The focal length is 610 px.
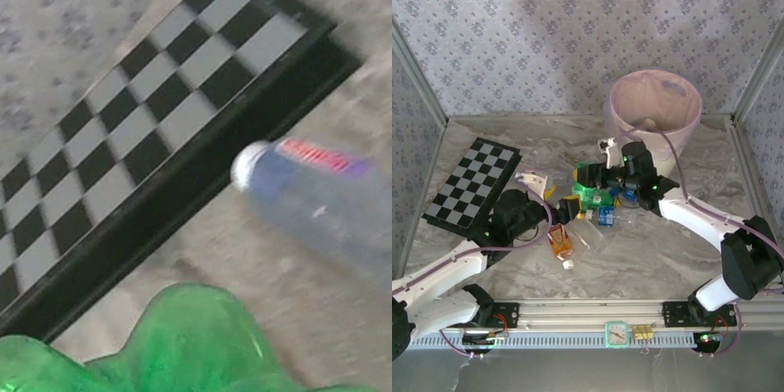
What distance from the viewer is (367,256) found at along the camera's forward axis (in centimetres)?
31.1

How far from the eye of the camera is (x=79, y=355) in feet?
1.464

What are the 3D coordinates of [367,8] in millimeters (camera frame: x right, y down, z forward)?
(125, -137, 458)

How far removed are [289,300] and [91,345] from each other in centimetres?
16.1

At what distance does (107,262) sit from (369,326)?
202mm

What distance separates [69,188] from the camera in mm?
495

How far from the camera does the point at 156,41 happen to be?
0.536 meters

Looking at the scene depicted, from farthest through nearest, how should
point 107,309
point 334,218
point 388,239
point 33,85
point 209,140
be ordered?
point 33,85
point 107,309
point 209,140
point 334,218
point 388,239

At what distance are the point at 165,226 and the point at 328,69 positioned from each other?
0.159 meters

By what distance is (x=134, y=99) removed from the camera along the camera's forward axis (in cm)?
50.7

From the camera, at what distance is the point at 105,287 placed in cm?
46.1

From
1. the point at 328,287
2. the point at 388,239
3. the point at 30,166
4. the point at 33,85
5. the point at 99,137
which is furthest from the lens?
the point at 33,85

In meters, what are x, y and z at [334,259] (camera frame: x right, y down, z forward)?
(0.078, 0.036, 0.351)

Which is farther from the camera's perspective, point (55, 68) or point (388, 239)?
point (55, 68)

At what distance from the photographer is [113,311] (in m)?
0.449

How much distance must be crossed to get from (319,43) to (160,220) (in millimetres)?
164

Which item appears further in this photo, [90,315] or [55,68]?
[55,68]

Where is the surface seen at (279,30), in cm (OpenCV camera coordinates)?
(5.8, -11.6, 43.8)

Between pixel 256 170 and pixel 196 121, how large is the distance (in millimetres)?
88

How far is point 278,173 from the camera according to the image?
351 mm

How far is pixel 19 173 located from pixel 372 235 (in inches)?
14.34

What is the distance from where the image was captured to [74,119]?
1.805ft

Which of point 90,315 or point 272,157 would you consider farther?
point 90,315
